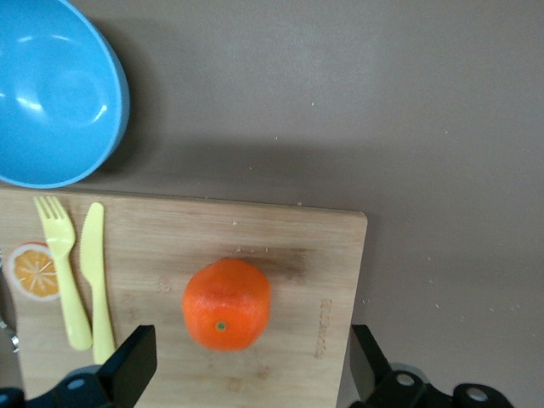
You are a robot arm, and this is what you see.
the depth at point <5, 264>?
Maybe 11.8 inches.
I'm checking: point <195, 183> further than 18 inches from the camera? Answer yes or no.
No
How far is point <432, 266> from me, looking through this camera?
12.2 inches, roughly.
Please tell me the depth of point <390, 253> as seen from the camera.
Looks like 12.1 inches.
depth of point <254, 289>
Point <254, 289> sits about 10.3 inches away.
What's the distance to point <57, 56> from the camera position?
9.8 inches, roughly.
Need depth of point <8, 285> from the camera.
It's about 12.1 inches away.
